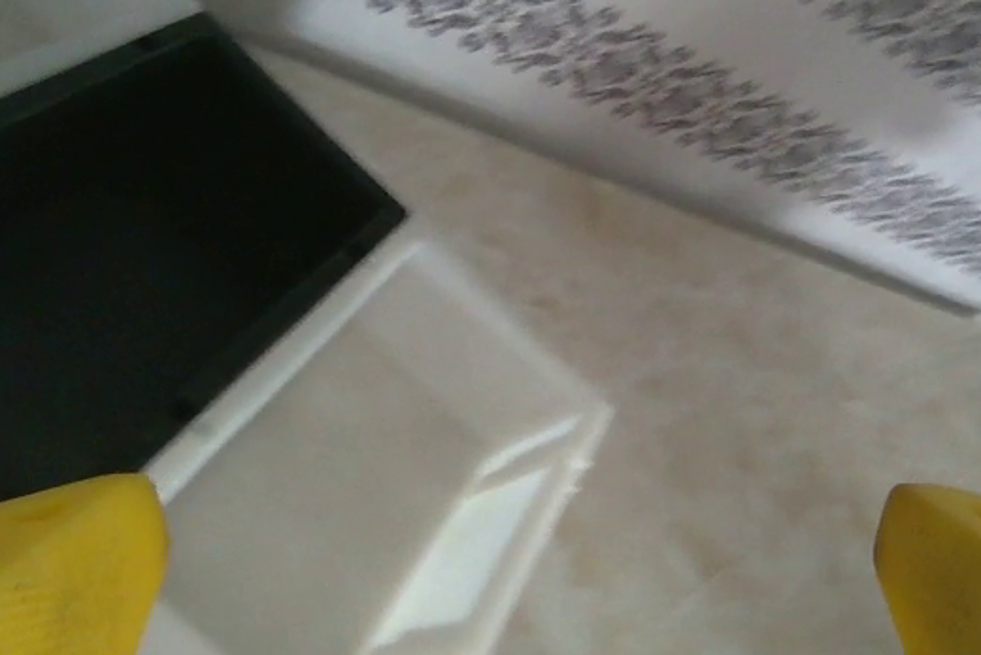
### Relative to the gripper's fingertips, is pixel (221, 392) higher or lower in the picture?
higher

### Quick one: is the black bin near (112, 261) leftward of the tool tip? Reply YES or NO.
YES

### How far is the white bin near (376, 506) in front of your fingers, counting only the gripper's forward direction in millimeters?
173 millimetres

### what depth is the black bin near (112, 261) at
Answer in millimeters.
304 millimetres

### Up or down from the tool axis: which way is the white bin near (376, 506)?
down

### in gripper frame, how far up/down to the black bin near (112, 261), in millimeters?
down 67 millimetres

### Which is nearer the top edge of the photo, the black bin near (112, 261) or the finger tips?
the black bin near (112, 261)

